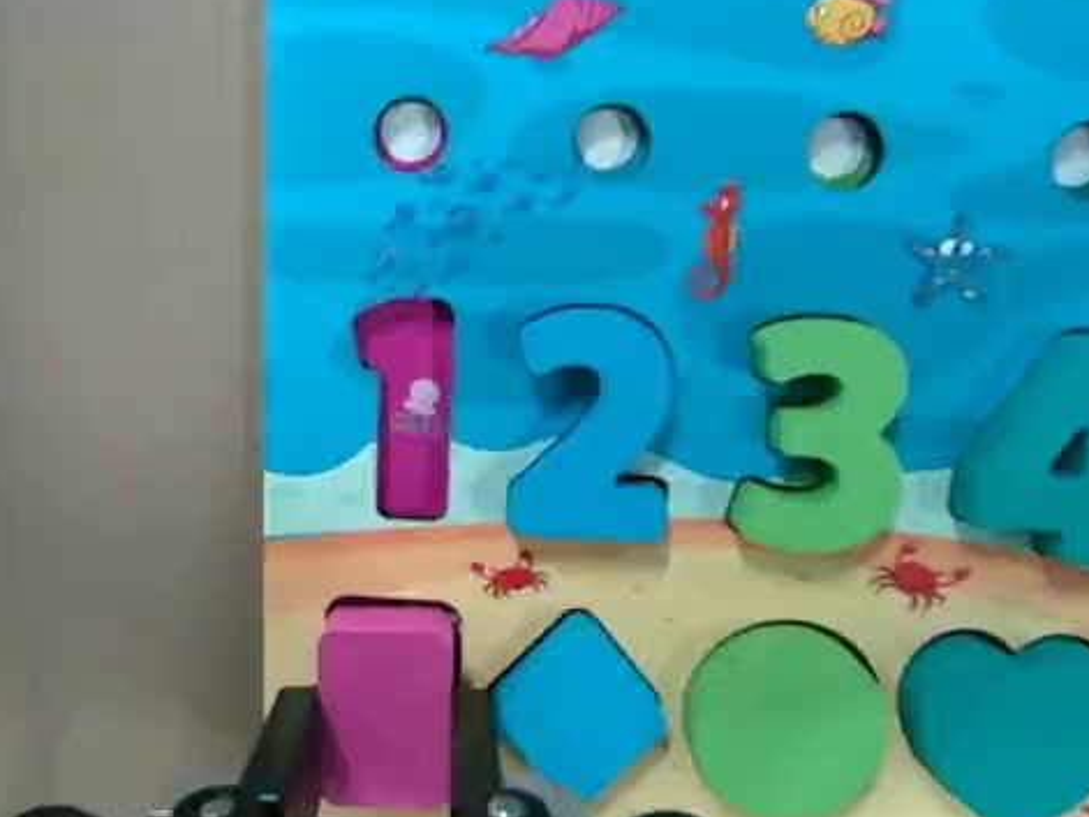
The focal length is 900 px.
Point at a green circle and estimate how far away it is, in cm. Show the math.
Location: (784, 704)
Endpoints: (685, 724), (886, 724)
Size in the image = 886 - 685 = 201 px
Actual size ≈ 3.5 cm
Distance from the camera = focal length * actual size / size in the image = 900 * 3.5 / 201 = 15.7 cm
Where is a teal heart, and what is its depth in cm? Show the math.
Location: (1020, 732)
Endpoints: (943, 785), (1086, 642)
Size in the image = sqrt((1086 - 943)^2 + (785 - 642)^2) = 202 px
Actual size ≈ 3.4 cm
Distance from the camera = focal length * actual size / size in the image = 900 * 3.4 / 202 = 15.1 cm
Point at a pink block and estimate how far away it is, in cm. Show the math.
Location: (389, 653)
Endpoints: (388, 600), (388, 806)
Size in the image = 806 - 600 = 206 px
Actual size ≈ 3.4 cm
Distance from the camera = focal length * actual size / size in the image = 900 * 3.4 / 206 = 14.9 cm
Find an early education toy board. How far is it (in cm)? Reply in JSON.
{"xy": [717, 322], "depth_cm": 15.0}
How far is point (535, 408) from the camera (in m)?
0.155
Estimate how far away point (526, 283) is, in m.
0.151
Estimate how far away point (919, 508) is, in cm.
15.3
